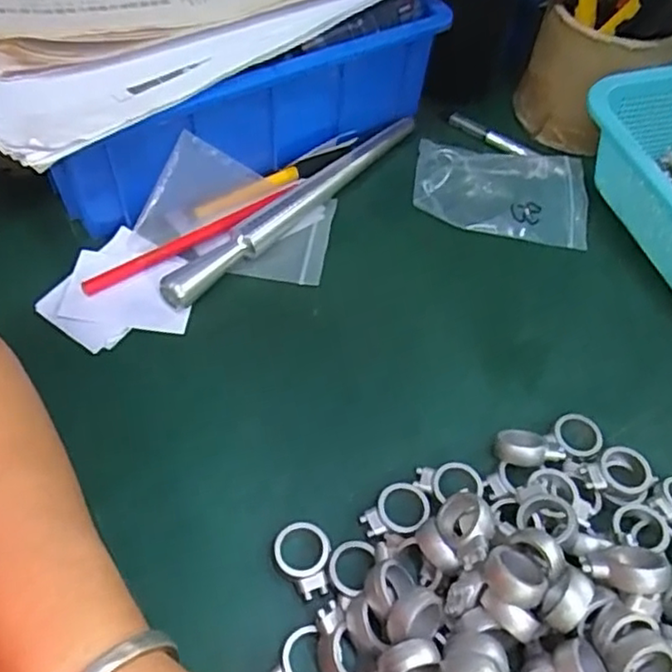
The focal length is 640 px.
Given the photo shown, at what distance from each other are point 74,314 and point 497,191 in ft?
0.94

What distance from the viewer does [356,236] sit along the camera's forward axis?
1.417ft

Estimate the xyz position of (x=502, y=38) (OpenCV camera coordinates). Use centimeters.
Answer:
(12.8, -22.9, 49.5)

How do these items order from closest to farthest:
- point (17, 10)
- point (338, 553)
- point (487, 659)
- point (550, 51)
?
point (487, 659) → point (338, 553) → point (17, 10) → point (550, 51)

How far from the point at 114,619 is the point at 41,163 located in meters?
0.24

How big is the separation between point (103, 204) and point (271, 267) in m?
0.12

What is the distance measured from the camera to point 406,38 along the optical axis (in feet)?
1.41

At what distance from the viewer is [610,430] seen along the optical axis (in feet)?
1.17

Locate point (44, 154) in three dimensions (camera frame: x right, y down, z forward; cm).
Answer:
(-15.1, -9.4, 33.3)

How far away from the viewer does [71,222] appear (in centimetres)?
42.6

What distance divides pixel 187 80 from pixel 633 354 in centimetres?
31.4

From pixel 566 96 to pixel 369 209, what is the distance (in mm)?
163

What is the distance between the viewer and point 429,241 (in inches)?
16.86

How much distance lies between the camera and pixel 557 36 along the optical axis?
44.3 cm

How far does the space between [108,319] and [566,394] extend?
270 millimetres

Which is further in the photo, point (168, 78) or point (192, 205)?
point (192, 205)

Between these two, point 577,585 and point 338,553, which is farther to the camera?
point 338,553

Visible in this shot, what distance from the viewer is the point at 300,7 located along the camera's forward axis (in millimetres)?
408

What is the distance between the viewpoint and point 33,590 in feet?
0.67

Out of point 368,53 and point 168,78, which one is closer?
point 168,78

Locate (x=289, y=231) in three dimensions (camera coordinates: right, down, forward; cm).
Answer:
(-3.1, -7.0, 42.8)

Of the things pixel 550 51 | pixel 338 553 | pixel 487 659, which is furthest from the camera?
pixel 550 51

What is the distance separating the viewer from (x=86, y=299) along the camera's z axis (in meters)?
0.39
